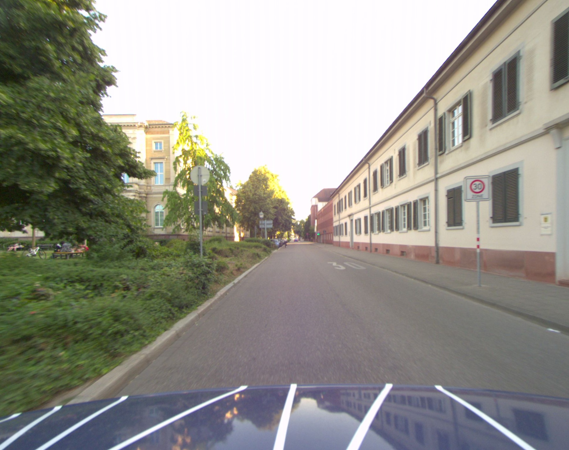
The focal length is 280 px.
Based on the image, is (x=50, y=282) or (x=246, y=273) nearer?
(x=50, y=282)

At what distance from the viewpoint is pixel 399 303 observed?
6782 mm

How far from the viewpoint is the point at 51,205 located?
7322 mm

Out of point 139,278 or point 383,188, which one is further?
point 383,188

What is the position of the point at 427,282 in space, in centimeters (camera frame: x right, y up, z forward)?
(487, -196, 931)

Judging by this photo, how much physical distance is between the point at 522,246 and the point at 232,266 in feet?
39.6

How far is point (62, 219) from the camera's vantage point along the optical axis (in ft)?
24.4

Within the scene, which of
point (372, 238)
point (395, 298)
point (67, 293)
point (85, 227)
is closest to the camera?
point (67, 293)

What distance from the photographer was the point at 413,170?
15802 millimetres

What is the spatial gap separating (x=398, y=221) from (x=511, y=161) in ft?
31.2

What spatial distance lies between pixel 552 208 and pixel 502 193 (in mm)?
1915

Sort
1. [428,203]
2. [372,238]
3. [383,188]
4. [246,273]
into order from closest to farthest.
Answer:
[246,273]
[428,203]
[383,188]
[372,238]

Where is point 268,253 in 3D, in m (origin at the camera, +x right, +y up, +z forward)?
(-1.38, -2.51, 24.61)

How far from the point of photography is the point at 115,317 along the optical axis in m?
3.72

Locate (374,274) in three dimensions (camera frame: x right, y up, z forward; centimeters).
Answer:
(397, -219, 1206)

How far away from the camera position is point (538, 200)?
24.8 ft

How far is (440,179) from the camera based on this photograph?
41.8 ft

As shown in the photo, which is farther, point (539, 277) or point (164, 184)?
point (164, 184)

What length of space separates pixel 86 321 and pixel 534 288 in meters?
10.1

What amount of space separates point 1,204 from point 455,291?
12621 mm

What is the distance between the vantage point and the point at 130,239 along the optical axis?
1001 centimetres

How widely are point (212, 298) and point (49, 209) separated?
457 centimetres

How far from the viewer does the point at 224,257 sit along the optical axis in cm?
1821
